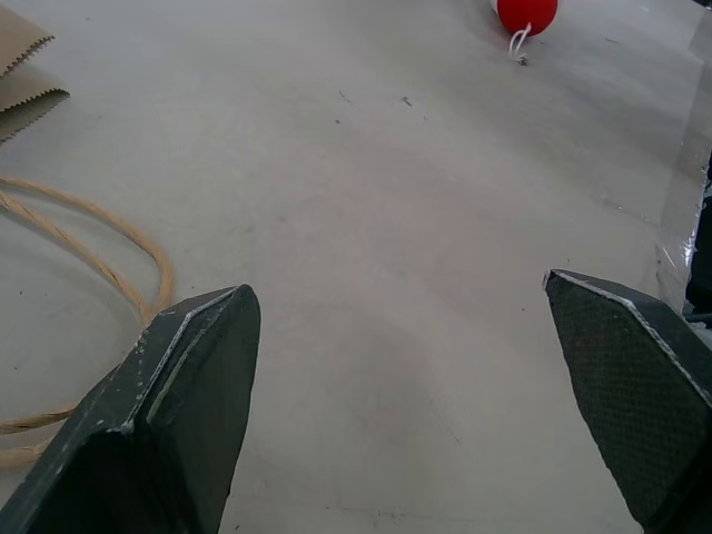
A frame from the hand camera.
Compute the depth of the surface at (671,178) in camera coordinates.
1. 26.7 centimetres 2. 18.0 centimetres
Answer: 1
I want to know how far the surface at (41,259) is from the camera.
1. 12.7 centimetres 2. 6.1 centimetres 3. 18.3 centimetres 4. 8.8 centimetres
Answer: 1
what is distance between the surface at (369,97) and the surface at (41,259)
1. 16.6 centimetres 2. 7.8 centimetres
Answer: 1
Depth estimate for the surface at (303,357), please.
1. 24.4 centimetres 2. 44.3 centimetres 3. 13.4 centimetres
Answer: 3
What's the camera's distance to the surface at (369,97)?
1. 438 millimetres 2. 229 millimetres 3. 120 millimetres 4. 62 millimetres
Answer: 2
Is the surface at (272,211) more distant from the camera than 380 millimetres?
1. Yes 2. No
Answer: 2
